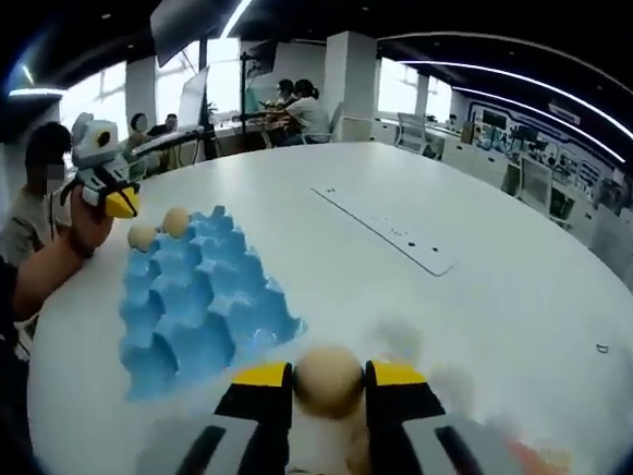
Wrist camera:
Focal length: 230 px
- Find the depth of the spot at pixel column 360, row 104. (Unit: mm)
= 3772
- Find the depth of the spot at pixel column 221, row 335. (Unit: mm)
= 142
- Find the depth of the spot at pixel column 266, row 190. (Unit: mm)
= 437
